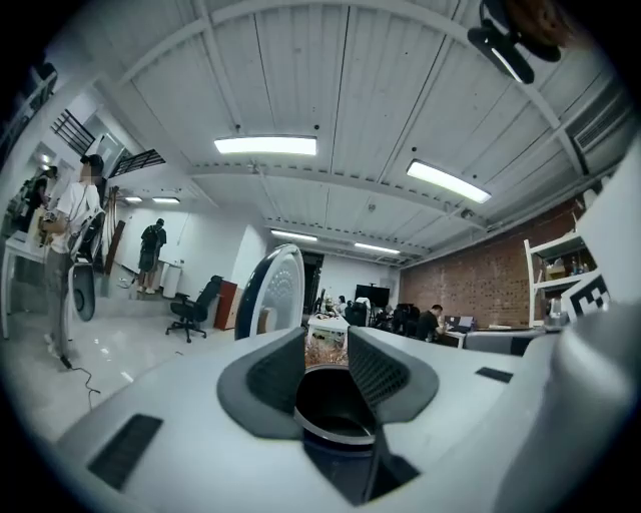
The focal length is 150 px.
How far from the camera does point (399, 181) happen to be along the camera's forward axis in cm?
197.7

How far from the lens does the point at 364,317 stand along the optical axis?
2546 millimetres

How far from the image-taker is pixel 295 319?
359 millimetres

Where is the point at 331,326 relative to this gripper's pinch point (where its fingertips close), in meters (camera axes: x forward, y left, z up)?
(1.811, -0.088, -0.900)

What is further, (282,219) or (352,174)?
(282,219)

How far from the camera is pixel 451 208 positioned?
207.1 centimetres

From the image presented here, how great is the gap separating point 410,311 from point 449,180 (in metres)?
2.520

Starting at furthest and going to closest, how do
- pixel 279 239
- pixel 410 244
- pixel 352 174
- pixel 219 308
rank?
1. pixel 279 239
2. pixel 410 244
3. pixel 219 308
4. pixel 352 174

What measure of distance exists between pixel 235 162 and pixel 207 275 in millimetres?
2377

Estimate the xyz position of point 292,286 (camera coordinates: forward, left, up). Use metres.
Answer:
(0.332, 0.070, -0.069)

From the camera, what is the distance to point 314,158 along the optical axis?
6.171ft

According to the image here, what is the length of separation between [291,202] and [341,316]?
2552mm

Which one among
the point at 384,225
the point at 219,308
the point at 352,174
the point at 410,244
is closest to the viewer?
the point at 352,174

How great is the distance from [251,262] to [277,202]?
1.675 m

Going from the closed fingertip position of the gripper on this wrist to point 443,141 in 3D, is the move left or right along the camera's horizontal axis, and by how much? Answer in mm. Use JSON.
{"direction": "right", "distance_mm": 1328}

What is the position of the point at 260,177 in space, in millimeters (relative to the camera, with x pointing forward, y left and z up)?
(2063, 964, 1192)

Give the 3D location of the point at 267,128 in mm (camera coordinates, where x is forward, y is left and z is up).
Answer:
(1459, 684, 1552)

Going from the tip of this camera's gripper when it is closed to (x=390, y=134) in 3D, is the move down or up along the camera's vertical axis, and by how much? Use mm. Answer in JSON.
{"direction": "up", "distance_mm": 1396}

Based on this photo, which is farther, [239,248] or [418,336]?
[239,248]

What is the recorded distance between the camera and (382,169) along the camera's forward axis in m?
1.852

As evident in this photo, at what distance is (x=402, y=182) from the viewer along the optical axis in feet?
6.483

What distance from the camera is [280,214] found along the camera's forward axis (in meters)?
3.659

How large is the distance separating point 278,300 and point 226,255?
11.150 ft

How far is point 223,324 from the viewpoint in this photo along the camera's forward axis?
2.544 meters

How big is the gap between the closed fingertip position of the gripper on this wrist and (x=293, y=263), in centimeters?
21.1

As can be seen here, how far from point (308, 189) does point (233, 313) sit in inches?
114.05

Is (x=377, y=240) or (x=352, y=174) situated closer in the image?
(x=352, y=174)
